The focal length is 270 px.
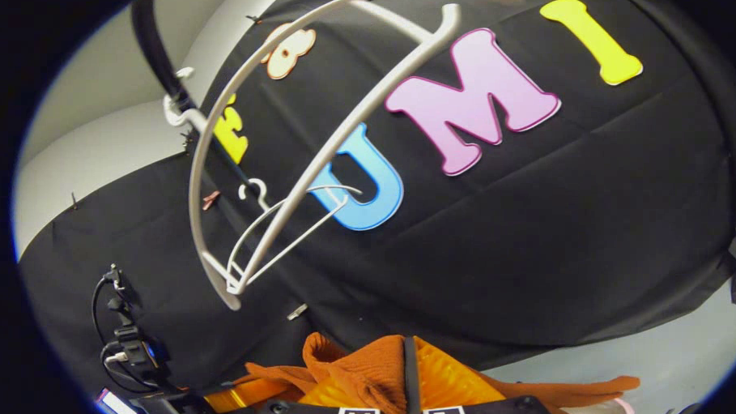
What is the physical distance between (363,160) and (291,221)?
41.8cm

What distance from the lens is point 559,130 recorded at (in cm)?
44.6

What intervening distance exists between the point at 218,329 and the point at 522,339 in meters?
1.32

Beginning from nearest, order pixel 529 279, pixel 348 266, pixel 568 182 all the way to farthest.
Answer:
pixel 568 182, pixel 529 279, pixel 348 266

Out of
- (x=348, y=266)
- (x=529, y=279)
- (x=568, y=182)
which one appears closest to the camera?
(x=568, y=182)

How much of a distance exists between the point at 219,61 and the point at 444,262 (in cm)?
136.0

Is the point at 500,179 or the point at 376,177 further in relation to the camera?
the point at 376,177

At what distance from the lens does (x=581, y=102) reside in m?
0.38

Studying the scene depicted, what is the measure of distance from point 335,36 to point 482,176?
2.020 ft

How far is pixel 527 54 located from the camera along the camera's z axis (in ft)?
1.31

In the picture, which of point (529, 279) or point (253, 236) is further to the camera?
point (253, 236)

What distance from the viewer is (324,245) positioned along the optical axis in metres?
0.91

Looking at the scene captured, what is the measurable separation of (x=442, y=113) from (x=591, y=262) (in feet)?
2.04

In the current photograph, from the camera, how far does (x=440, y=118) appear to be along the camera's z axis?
1.867 feet

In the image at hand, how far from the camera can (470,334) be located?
82.2cm

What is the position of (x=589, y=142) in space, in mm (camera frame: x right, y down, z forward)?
(496, -183, 416)

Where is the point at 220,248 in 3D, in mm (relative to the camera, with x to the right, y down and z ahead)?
(-737, 216, 1125)

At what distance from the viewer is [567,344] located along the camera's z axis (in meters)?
0.71

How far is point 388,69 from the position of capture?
582mm

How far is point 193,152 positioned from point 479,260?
1.47 meters

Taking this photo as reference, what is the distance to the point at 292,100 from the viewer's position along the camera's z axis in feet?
2.46

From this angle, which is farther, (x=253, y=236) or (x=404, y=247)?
(x=253, y=236)

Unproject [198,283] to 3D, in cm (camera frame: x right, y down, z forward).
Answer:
(-83.7, 39.8, 101.3)
